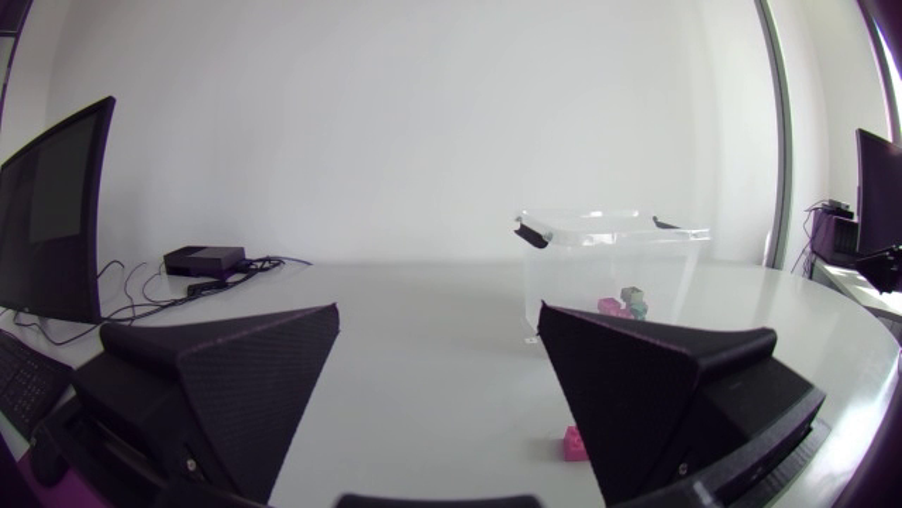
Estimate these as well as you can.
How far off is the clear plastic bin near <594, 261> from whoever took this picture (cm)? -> 34.2 centimeters.
